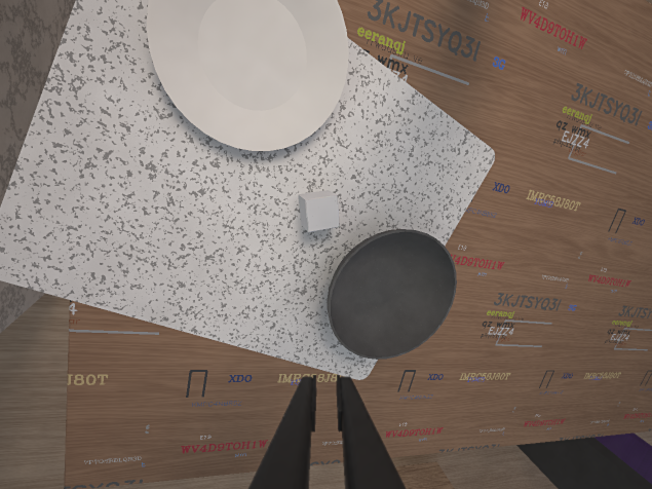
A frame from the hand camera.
As far as I can tell, the plate at (251, 65) is 0.346 m from the camera.
The 3D distance between the bowl at (391, 293) and the point at (193, 97) comes to 0.354 m.
The camera depth at the bowl at (391, 293) is 0.486 m.
